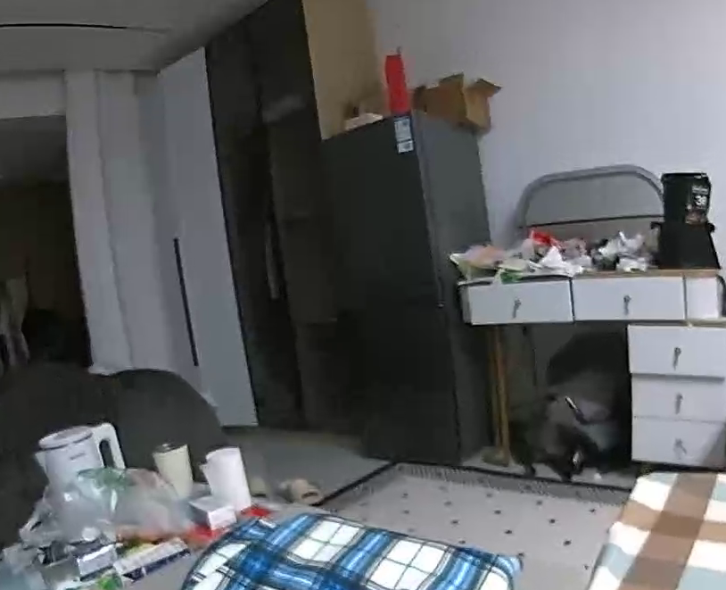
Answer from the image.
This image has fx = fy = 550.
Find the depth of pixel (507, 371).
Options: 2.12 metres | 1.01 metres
2.12 metres
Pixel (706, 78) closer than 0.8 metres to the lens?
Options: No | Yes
No
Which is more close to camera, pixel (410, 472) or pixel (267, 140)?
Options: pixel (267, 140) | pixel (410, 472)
pixel (410, 472)
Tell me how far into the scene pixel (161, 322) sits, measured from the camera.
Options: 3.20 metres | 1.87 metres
3.20 metres
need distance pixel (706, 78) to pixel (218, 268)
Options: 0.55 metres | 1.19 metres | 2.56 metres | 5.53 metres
2.56 metres
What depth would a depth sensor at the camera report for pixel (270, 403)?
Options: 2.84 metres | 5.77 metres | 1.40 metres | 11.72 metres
2.84 metres
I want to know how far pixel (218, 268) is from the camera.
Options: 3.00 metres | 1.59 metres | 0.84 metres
3.00 metres
